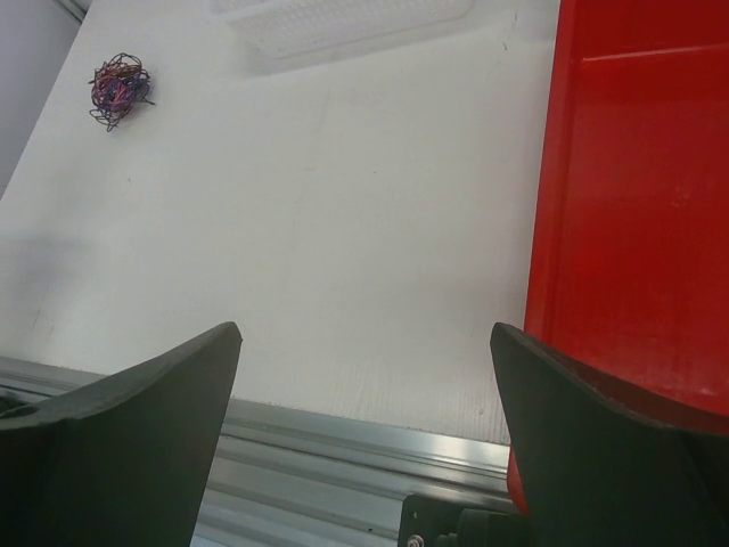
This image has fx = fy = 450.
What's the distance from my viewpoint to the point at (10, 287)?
64.6 centimetres
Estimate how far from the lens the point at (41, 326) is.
59.6 centimetres
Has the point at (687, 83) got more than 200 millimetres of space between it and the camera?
yes
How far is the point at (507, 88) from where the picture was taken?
48.2 centimetres
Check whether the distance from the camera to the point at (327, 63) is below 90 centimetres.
yes
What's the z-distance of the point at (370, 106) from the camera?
53.8 centimetres
